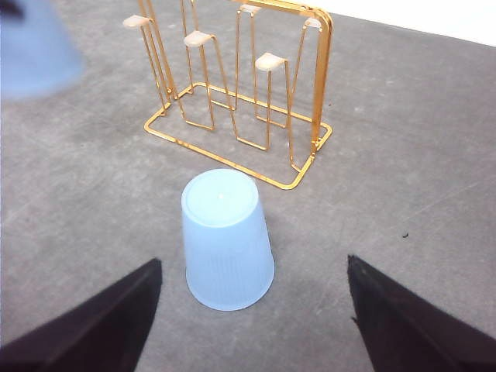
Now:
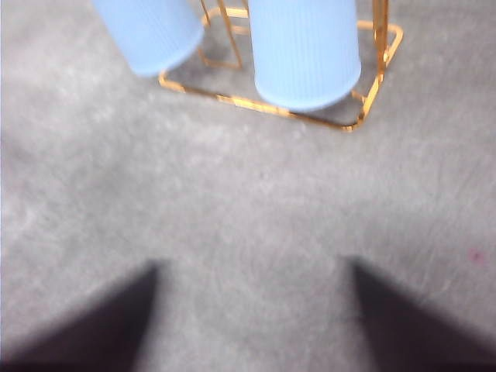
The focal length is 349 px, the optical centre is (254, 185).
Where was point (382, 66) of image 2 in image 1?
[314, 150]
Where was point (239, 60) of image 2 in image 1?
[213, 125]
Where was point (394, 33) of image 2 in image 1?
[325, 129]
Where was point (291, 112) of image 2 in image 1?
[246, 168]
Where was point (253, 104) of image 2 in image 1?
[219, 157]
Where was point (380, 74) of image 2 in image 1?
[312, 155]
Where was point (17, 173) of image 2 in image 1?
[2, 178]
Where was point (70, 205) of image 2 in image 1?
[50, 212]
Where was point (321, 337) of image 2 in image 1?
[245, 330]
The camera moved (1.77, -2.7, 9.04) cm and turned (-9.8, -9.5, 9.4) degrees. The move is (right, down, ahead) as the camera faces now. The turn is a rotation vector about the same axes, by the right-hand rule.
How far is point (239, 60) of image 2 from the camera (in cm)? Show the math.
Same point in image 1: (213, 125)
Lens distortion: small
Corrected for the turn = (213, 125) rotated by (9.8, 9.5, -9.4) degrees = (256, 65)
Parallax in x = 256 - 239 = 17 px
Pixels from centre = 256 - 254 = 2 px
Depth = (focal length * move right - pixels from centre * move ahead) / parallax = (349 * 1.77 - 2 * 9.04) / 17 = (617.73 - 18.08) / 17 = 599.65 / 17 = 35.3 cm
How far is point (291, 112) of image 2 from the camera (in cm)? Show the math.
Same point in image 1: (246, 168)
Lens distortion: small
Corrected for the turn = (246, 168) rotated by (9.8, 9.5, -9.4) degrees = (297, 103)
Parallax in y = 103 - 112 = -9 px, too small to triangulate
Estimated depth: about 31.5 cm
